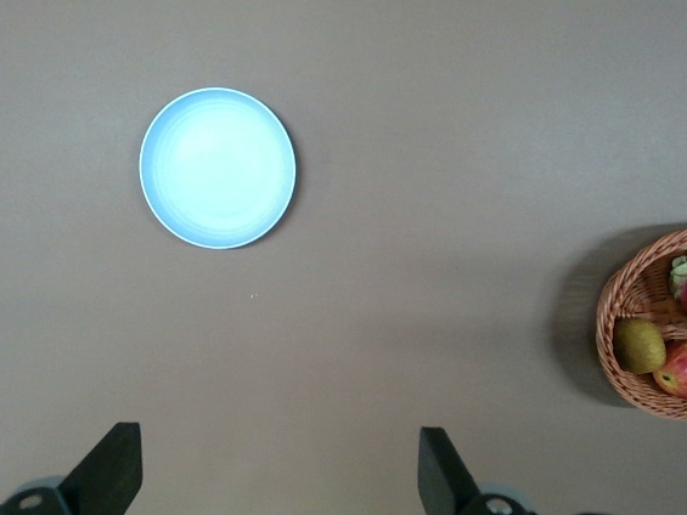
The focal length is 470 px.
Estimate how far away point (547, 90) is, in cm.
58.0
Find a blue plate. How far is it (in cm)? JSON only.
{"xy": [218, 158], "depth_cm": 60.7}
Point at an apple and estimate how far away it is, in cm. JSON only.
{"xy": [675, 377], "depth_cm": 56.7}
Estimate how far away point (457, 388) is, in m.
0.654
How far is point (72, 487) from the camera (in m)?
0.115
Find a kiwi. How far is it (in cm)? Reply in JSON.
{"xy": [640, 346], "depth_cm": 56.5}
